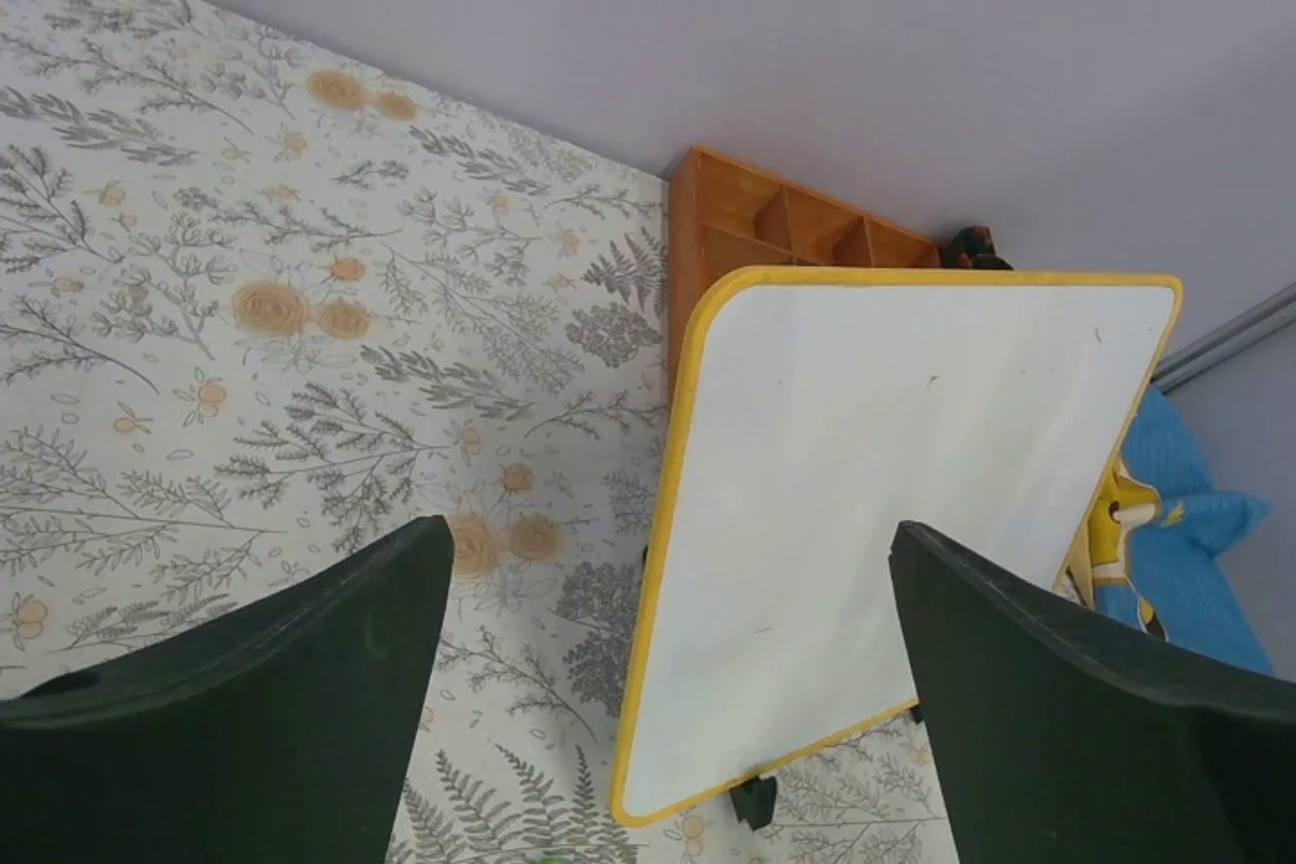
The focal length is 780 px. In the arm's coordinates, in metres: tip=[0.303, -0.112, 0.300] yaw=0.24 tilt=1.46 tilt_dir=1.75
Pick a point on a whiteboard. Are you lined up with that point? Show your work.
Whiteboard: pixel (902, 395)
Spot straight below the gripper: (417, 776)
Gap right in the picture ≈ 0.150 m
Gap up in the picture ≈ 0.137 m
Picture right, in the arm's axes = (cos(yaw), sin(yaw)) = (cos(0.24), sin(0.24)) = (0.971, 0.238)
Picture up, in the arm's axes = (-sin(yaw), cos(yaw)) = (-0.238, 0.971)
Move = gap right * picture right + gap up * picture up = 0.150 * (0.971, 0.238) + 0.137 * (-0.238, 0.971) = (0.113, 0.169) m
Goal = tip + move = (0.303, -0.112) + (0.113, 0.169) = (0.416, 0.057) m
Distance to move = sqrt(0.113^2 + 0.169^2) = 0.203 m
Lined up (within 0.02 m)? 0.203 >= 0.02, so no
